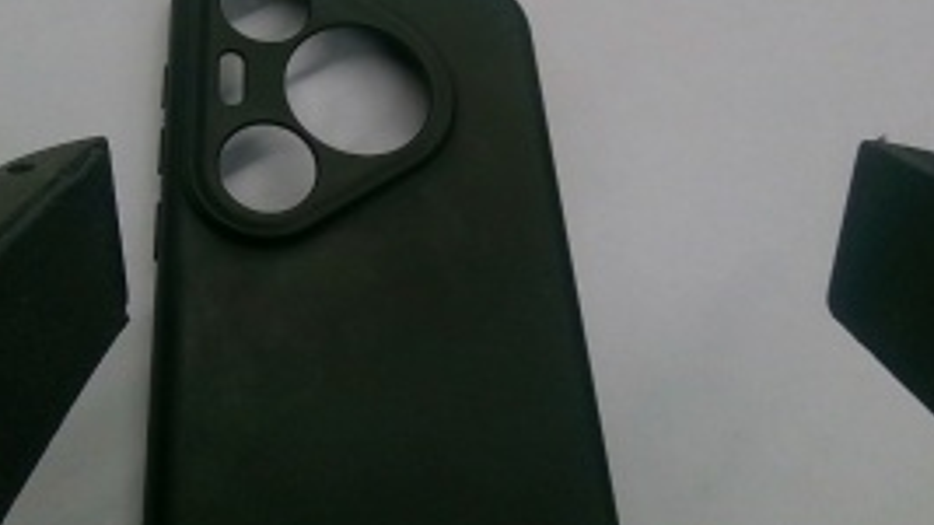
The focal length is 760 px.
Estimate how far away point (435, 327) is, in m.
0.137
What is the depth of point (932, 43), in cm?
22.4
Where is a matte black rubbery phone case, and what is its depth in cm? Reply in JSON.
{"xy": [376, 425], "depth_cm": 12.8}
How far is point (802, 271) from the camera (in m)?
0.175
